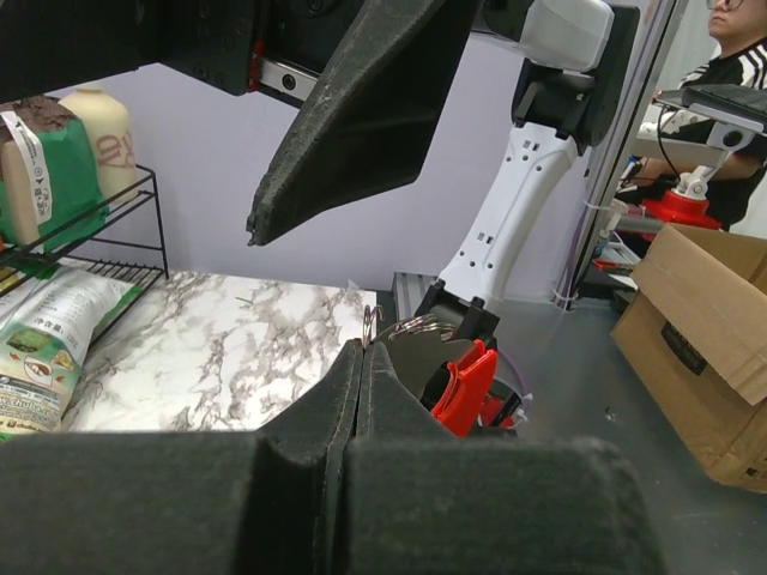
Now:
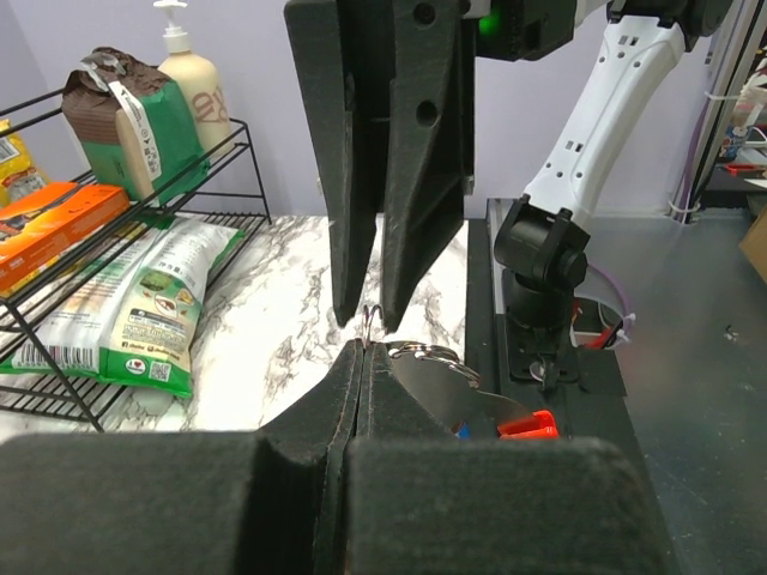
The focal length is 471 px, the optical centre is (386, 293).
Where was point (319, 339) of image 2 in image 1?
[220, 412]
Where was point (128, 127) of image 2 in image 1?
[18, 162]
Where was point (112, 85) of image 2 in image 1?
[4, 115]
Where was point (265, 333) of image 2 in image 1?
[157, 404]
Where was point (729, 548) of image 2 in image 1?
out of view
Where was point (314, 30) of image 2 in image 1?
moved
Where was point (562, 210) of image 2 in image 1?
[475, 298]
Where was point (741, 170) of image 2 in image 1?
[605, 266]
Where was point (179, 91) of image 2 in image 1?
[83, 131]
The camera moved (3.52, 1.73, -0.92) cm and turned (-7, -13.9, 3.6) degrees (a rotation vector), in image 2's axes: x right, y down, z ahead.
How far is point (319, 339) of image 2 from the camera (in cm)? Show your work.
Match in image 1: (220, 412)
Lens distortion: small
Corrected for the turn = (220, 412) rotated by (7, 13.9, -3.6) degrees = (348, 354)
Shift in x = 348 − 319 = 29 px
Pixels from centre = 348 − 386 = -38 px
Depth = (focal length × move right − pixels from centre × move ahead) / shift = (471 × 3.52 − (-38) × (-0.92)) / 29 = (1657.92 − 34.96) / 29 = 1622.96 / 29 = 56.0 cm
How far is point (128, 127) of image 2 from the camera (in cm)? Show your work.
Match in image 1: (18, 162)
Lens distortion: small
Corrected for the turn = (18, 162) rotated by (7, 13.9, -3.6) degrees = (158, 139)
Shift in x = 158 − 128 = 30 px
Pixels from centre = 158 − 386 = -228 px
Depth = (focal length × move right − pixels from centre × move ahead) / shift = (471 × 3.52 − (-228) × (-0.92)) / 30 = (1657.92 − 209.76) / 30 = 1448.16 / 30 = 48.3 cm
